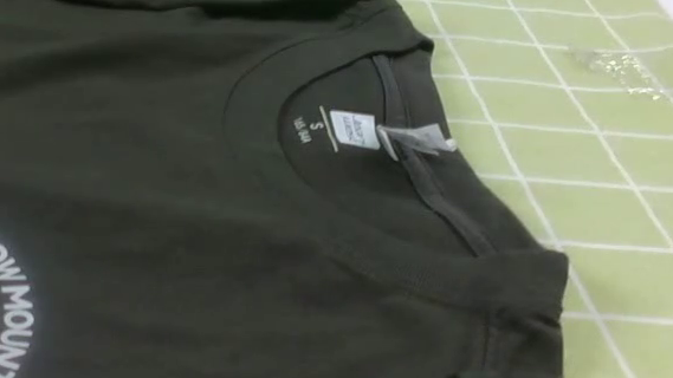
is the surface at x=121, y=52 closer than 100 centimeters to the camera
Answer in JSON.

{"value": true}

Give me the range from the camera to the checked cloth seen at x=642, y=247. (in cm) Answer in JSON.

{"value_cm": 42.6}

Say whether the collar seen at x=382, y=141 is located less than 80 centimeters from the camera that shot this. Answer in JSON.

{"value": true}

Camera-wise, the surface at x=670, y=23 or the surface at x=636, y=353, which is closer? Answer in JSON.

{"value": "surface at x=636, y=353"}

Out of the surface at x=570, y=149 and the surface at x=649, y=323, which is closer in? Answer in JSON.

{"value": "surface at x=649, y=323"}

